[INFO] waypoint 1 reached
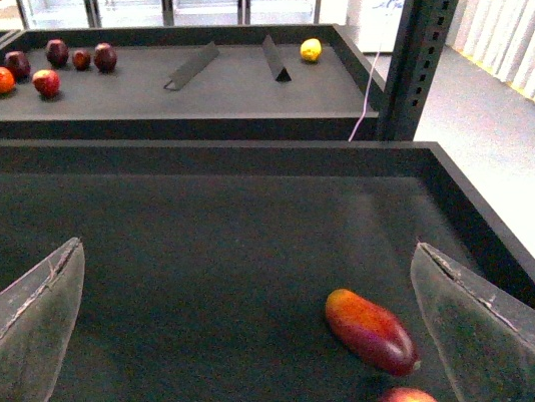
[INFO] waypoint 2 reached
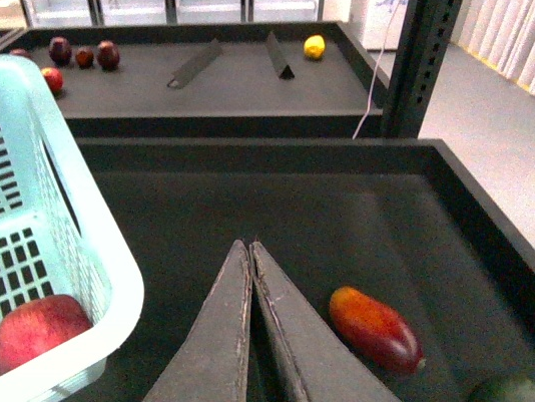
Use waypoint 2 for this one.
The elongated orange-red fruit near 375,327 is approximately 68 mm in width.
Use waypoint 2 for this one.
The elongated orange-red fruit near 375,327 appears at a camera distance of 471 mm.
